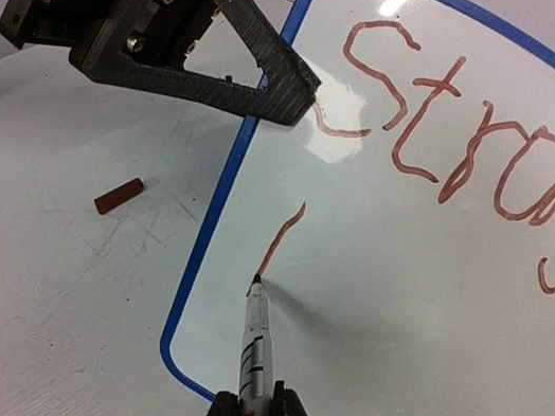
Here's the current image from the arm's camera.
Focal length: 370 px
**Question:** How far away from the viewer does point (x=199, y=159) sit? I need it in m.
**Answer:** Looks like 0.309 metres.

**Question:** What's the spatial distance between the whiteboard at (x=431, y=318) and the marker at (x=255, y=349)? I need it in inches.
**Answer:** Best guess: 2.8 inches.

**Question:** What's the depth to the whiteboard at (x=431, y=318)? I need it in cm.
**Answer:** 12.9 centimetres, roughly.

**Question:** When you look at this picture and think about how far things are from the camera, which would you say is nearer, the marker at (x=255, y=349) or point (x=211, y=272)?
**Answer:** The marker at (x=255, y=349) is in front.

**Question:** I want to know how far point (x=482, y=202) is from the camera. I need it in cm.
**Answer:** 11.5 centimetres or so.

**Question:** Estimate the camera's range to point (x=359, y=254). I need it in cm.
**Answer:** Roughly 13.2 centimetres.

